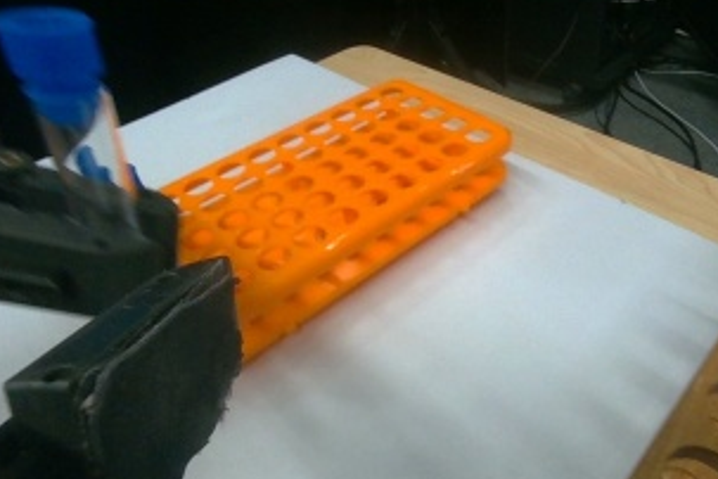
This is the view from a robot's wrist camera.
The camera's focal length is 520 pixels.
If the blue-capped tube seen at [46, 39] were dragged vertically to the bottom of the photo, would the bottom-right quarter contain it?

No

If I push the blue-capped tube from its left side, will it move toward the centre or away from the centre of the photo?

Toward the centre

